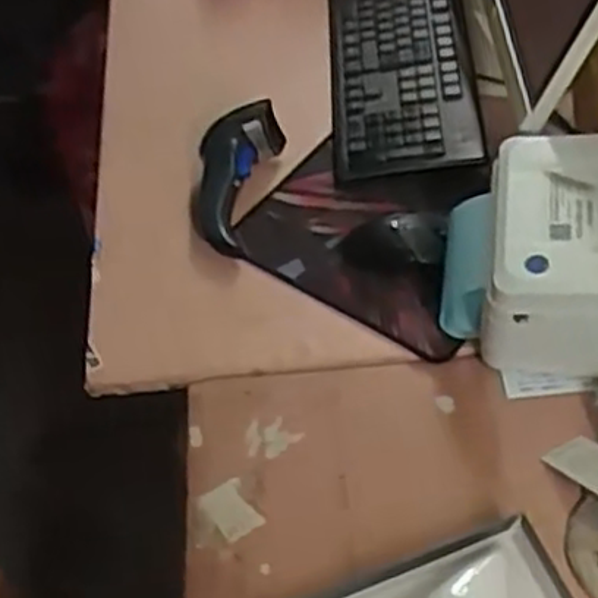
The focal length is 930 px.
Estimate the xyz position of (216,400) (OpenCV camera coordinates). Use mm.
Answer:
(-72, 90, 804)

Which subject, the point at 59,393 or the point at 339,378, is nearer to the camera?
the point at 339,378

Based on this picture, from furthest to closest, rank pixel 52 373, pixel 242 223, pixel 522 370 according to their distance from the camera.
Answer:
pixel 52 373, pixel 242 223, pixel 522 370

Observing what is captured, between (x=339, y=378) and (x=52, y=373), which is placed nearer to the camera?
(x=339, y=378)

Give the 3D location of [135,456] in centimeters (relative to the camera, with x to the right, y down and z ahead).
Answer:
(-27.7, 26.9, 156.9)

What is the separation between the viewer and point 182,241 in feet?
3.011

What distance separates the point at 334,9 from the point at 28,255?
0.850 m

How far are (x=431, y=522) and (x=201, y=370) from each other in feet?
0.791

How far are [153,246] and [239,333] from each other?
150 millimetres

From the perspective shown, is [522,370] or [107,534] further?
[107,534]

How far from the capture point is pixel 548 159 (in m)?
0.779

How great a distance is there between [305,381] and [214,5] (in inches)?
21.89

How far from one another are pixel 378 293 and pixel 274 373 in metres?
0.125

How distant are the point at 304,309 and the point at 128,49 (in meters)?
0.461

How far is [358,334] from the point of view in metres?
0.830

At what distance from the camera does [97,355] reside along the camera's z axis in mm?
828

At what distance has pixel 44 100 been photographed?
5.458 feet

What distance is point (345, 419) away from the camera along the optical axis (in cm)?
78.5

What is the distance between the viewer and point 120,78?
1.123m

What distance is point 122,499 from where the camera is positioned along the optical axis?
5.051ft

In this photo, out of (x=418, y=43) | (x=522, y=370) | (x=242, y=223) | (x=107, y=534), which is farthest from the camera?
(x=107, y=534)

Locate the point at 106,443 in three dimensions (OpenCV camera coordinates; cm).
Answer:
(-33.2, 25.1, 159.4)

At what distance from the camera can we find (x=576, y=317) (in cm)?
72.1
